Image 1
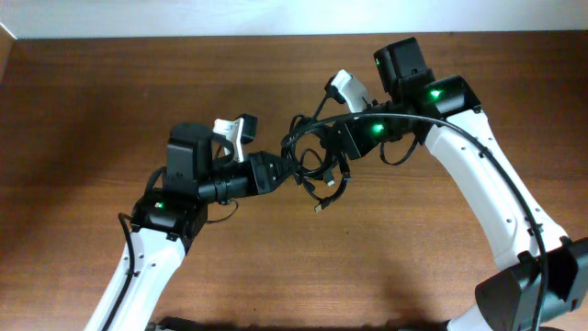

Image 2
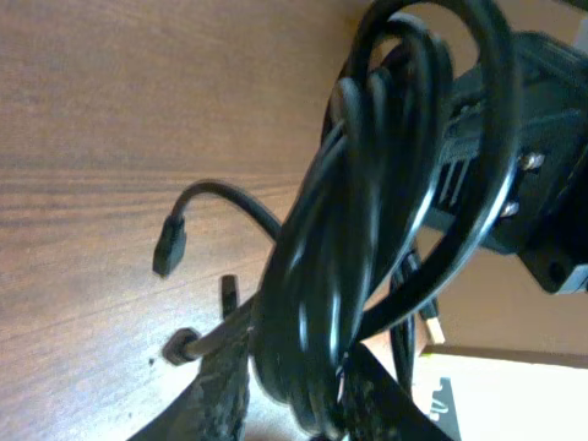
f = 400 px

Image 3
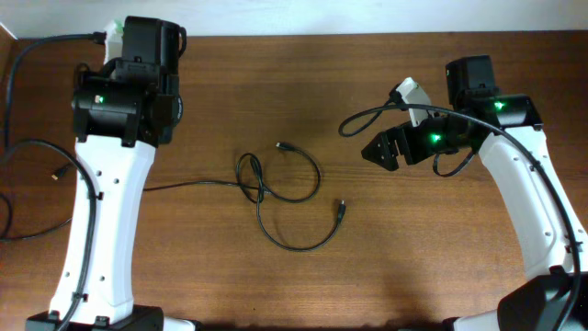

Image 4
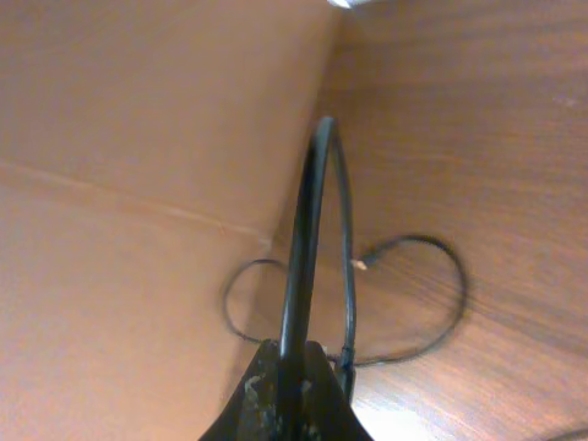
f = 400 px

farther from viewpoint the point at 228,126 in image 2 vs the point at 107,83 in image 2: the point at 228,126 in image 2
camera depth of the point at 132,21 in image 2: 361 millimeters
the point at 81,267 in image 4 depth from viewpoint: 500 millimeters
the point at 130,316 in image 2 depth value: 320 millimeters
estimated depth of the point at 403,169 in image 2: 83 millimeters
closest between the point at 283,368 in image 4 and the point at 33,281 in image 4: the point at 283,368 in image 4
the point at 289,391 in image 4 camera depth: 72 millimeters
